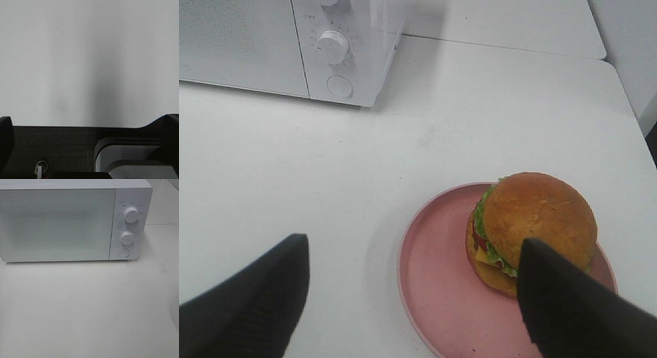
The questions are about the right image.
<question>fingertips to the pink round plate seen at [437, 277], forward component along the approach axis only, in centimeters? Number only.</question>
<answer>20.0</answer>
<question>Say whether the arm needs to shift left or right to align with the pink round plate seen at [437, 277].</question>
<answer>right</answer>
